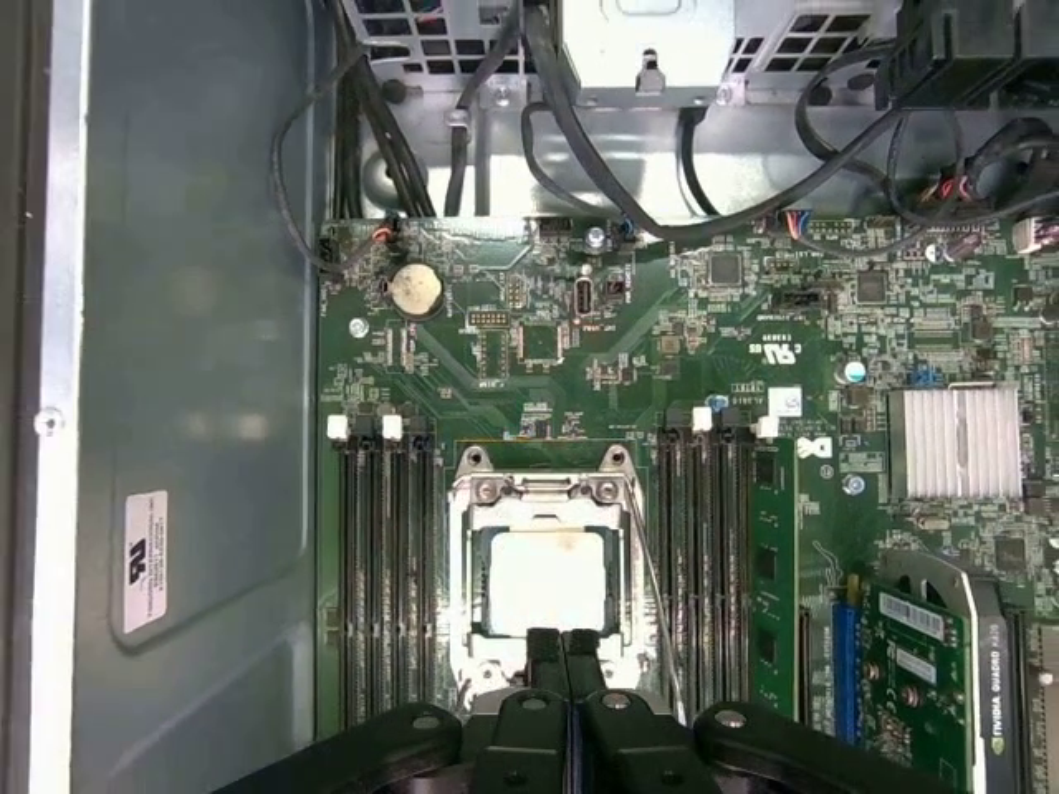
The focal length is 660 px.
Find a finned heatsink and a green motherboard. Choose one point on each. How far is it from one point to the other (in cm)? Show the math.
Finned heatsink: at (953, 442), depth ~ 24.6 cm
Green motherboard: at (745, 363), depth ~ 25.9 cm
Offset in the image plane ~ 8.1 cm
Depth offset = 25.9 - 24.6 = 1.3 cm
Distance = sqrt(offset in the image plane**2 + depth offset**2) = sqrt(8.1**2 + 1.3**2) = 8.2 cm
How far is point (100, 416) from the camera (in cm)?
13.2
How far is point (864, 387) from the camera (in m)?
0.254
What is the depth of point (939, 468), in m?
0.245
